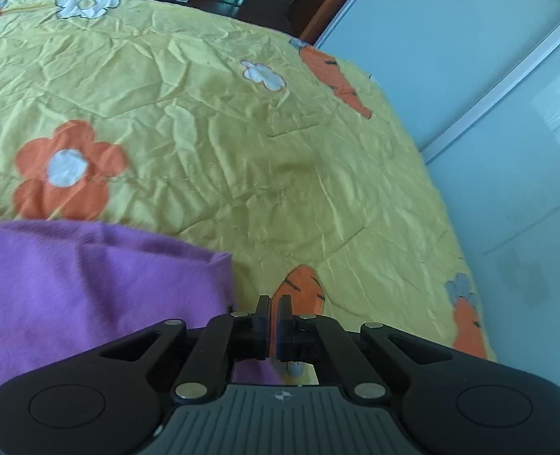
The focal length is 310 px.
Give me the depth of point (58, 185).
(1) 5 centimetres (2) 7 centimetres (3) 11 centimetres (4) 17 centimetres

4

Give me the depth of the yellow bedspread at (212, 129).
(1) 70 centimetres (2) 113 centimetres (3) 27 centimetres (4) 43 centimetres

3

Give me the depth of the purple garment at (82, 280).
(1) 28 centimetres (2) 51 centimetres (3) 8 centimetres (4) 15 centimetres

4

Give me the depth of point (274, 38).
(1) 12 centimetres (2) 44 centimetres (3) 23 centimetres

2

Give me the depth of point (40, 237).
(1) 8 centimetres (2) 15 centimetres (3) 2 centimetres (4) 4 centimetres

2

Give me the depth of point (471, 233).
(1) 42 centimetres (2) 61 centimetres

2

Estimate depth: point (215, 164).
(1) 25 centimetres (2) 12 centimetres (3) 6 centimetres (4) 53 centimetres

1

